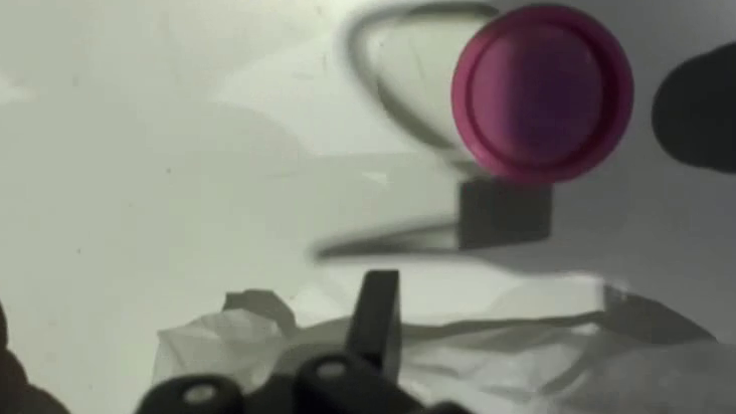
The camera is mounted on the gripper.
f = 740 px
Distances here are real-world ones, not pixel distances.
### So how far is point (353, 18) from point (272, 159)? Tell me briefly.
About 6.0 cm, straight-line.

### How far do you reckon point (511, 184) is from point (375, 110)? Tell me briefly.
That's roughly 5.6 cm.

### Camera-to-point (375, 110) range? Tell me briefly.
The depth is 26.5 cm.

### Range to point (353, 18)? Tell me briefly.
Roughly 25.5 cm.

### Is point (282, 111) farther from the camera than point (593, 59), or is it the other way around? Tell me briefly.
Point (282, 111) is the more distant one.

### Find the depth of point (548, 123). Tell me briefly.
About 20.5 cm from the camera.

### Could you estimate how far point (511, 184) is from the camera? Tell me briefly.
Its depth is about 26.6 cm.

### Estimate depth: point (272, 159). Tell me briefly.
Somewhere near 27.7 cm.

